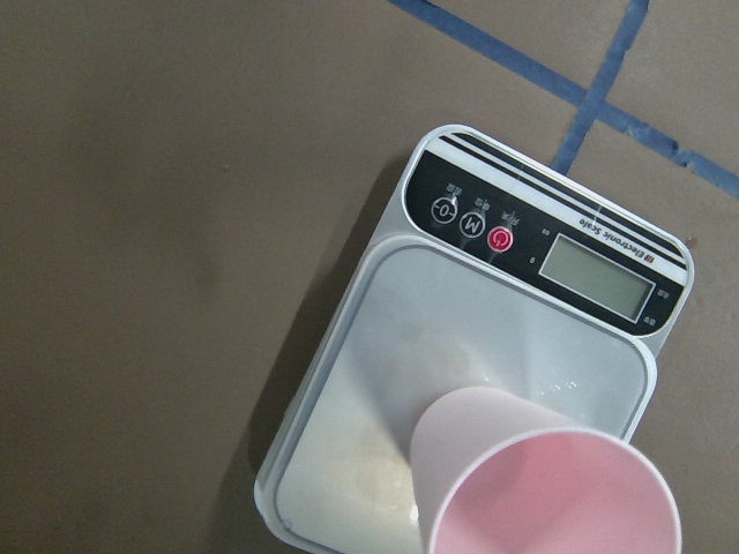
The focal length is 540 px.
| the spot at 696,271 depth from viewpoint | 11 in |
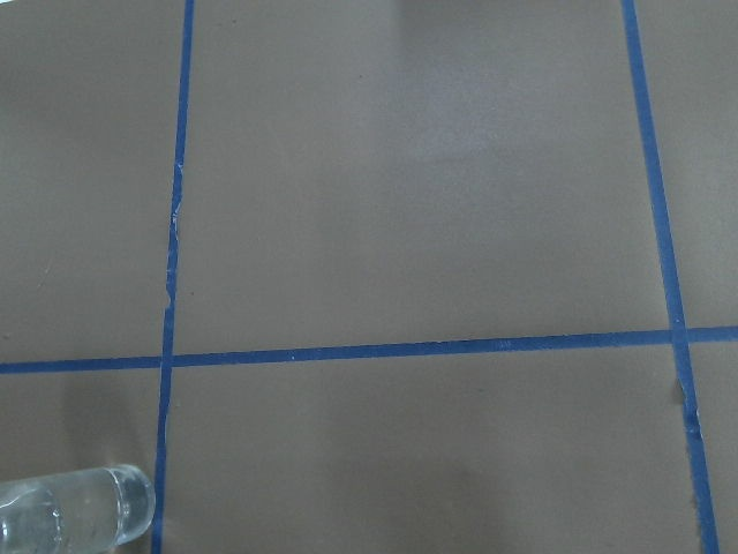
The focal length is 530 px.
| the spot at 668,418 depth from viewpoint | 15 in |
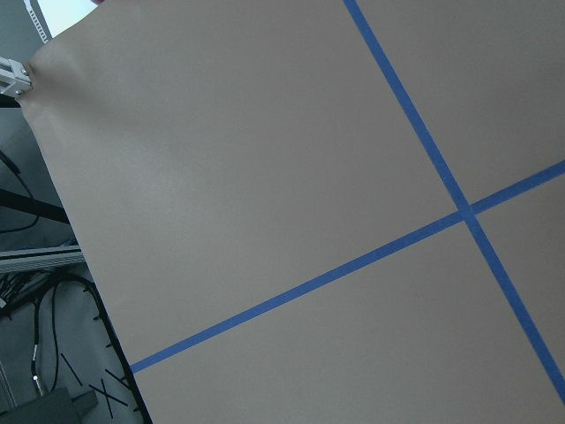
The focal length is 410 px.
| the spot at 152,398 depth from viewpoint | 18 in |
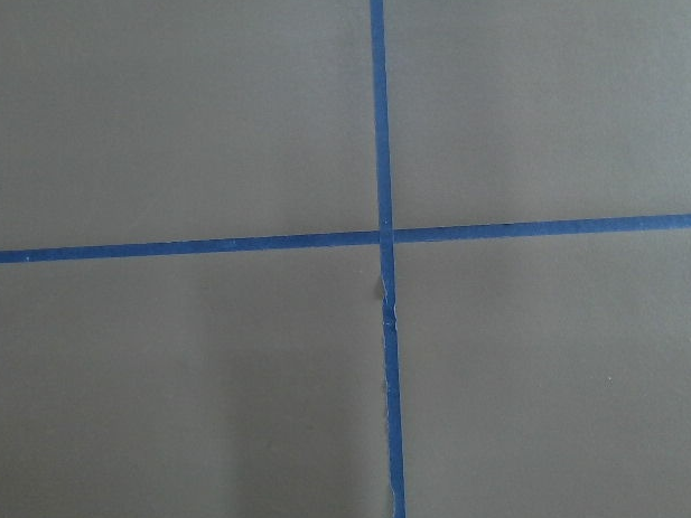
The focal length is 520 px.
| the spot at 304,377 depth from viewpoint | 15 in |
